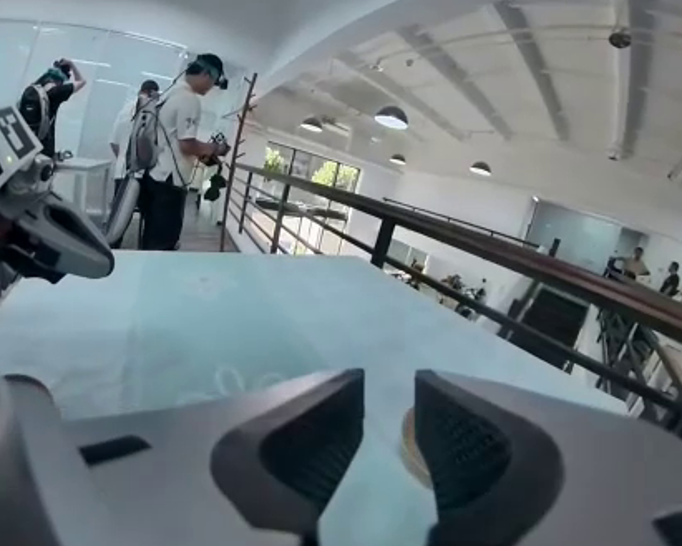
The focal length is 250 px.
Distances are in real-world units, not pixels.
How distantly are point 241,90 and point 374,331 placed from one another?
4.154 meters

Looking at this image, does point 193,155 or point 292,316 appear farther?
point 193,155

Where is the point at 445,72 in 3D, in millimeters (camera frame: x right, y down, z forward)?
(1701, -3497, 3296)

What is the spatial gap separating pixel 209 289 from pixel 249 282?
98 millimetres

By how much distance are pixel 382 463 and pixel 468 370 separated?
27.4 centimetres

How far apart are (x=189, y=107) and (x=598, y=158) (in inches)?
270.69

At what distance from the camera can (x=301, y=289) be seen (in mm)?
639

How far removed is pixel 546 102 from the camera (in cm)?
286.5

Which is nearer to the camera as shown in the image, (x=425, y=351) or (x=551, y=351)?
(x=425, y=351)

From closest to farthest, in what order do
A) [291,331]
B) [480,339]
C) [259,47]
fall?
1. [291,331]
2. [480,339]
3. [259,47]

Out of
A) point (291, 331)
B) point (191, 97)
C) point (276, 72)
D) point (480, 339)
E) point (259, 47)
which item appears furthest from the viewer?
point (259, 47)

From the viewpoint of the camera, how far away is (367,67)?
3855 mm

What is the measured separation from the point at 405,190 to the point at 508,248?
6.443m

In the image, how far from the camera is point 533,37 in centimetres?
174.1

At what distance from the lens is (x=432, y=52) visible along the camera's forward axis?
9.639 ft

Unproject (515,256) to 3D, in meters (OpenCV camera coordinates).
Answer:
(0.513, -0.041, 0.632)

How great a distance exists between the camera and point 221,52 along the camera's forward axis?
2743mm

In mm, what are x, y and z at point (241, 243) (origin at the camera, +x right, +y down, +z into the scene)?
(-1246, -354, 3094)

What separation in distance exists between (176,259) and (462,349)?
732mm

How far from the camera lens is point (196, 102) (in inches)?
50.60

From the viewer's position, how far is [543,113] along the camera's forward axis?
10.856ft

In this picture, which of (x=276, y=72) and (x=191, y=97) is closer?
(x=191, y=97)

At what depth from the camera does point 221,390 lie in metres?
0.311
